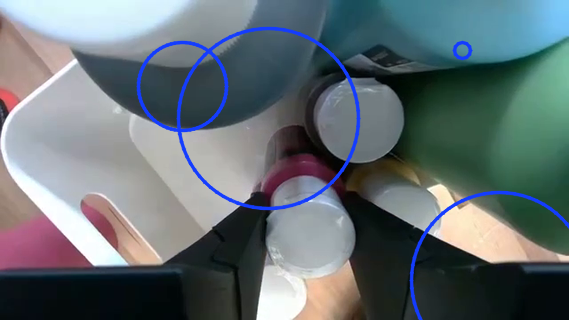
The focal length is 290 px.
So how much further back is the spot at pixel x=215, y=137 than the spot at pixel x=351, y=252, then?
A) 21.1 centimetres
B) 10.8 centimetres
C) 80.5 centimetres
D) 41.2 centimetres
B
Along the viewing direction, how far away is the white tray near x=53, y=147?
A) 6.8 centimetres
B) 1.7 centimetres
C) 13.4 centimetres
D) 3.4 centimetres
C
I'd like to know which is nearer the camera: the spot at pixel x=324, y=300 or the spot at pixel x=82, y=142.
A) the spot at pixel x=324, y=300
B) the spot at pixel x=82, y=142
B
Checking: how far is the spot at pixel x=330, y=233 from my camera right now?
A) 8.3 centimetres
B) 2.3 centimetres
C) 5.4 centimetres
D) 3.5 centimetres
A
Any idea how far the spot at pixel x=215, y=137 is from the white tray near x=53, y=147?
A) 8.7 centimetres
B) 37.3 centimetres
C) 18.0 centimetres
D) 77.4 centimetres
A
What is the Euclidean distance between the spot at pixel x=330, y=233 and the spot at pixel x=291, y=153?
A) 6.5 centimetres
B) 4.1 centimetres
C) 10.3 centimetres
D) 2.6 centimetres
B
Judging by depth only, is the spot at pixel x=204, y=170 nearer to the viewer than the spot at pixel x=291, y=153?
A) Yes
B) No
B
